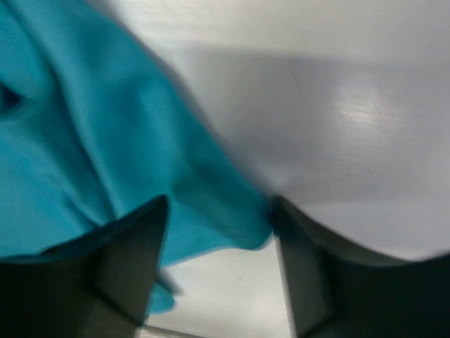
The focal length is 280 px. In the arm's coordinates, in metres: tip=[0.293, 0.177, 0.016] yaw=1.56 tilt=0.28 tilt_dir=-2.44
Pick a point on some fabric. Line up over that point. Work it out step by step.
Fabric: at (100, 137)
Going straight down, the gripper lands at: (220, 202)
Gap right in the image ≈ -0.053 m
Gap up in the image ≈ 0.039 m
Image right, in the arm's axes = (cos(yaw), sin(yaw)) = (cos(1.56), sin(1.56)) = (0.011, 1.000)
Image up, in the arm's axes = (-sin(yaw), cos(yaw)) = (-1.000, 0.011)
Move = gap right × image right + gap up × image up = -0.053 × (0.011, 1.000) + 0.039 × (-1.000, 0.011) = (-0.040, -0.053) m
New position = tip + move = (0.293, 0.177) + (-0.040, -0.053) = (0.253, 0.124) m
Length of the move = √((-0.040)² + (-0.053)²) = 0.066 m
Lined up already (within 0.02 m)? 0.066 ≥ 0.02, so no
